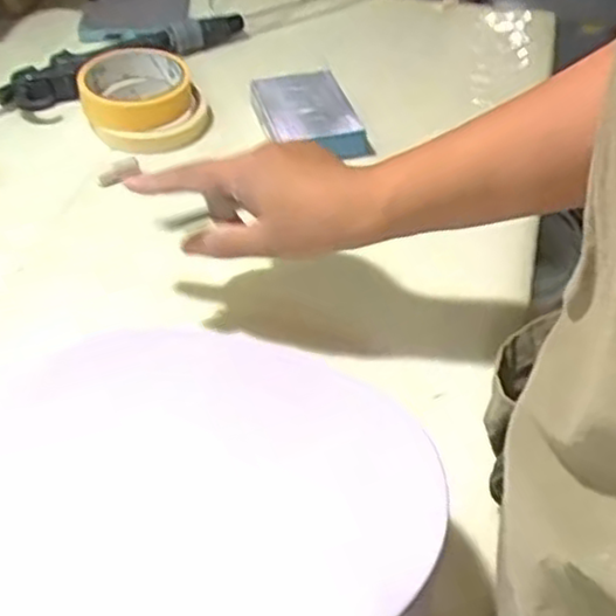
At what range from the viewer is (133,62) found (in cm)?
67.7

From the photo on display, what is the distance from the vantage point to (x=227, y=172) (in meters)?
0.471

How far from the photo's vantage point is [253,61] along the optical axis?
77.7 centimetres

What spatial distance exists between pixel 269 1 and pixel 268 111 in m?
0.198

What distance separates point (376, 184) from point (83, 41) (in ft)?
1.486

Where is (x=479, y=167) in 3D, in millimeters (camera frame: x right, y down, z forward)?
(87, -71, 423)

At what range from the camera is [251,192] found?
18.21 inches

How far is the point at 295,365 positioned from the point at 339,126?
0.728 feet

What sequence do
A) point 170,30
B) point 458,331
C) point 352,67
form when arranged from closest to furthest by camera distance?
point 458,331 → point 170,30 → point 352,67

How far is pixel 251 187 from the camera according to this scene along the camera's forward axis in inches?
18.22

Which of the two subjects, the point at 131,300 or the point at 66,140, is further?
the point at 66,140

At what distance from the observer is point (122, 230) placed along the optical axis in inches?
22.65

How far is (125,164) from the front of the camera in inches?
24.79

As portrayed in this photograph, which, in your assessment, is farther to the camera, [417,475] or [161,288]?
[161,288]

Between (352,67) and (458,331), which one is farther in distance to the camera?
(352,67)

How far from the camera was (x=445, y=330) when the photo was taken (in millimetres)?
522

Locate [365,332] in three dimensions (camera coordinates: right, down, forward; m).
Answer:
(0.036, 0.015, 0.521)

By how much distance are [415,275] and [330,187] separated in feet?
0.415

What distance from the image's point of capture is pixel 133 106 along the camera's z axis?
2.058 ft

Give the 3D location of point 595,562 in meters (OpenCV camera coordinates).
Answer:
(0.072, 0.063, 0.213)

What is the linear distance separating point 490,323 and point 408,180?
130 millimetres

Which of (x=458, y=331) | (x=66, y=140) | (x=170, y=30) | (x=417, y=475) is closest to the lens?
(x=417, y=475)

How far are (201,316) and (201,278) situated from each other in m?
0.034
